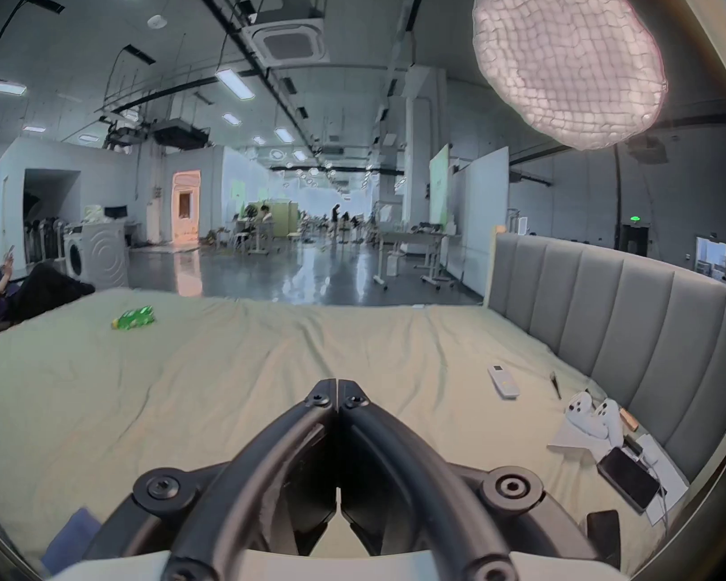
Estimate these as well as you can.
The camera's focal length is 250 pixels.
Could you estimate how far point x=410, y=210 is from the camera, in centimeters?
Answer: around 558.9 centimeters
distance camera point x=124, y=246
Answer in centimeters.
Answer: around 186.8 centimeters
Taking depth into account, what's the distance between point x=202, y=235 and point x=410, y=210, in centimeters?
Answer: around 561.4 centimeters
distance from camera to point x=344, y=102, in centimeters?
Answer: around 590.4 centimeters
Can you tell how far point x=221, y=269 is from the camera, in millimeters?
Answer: around 3781 millimeters
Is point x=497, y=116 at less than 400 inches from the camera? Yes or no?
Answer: yes
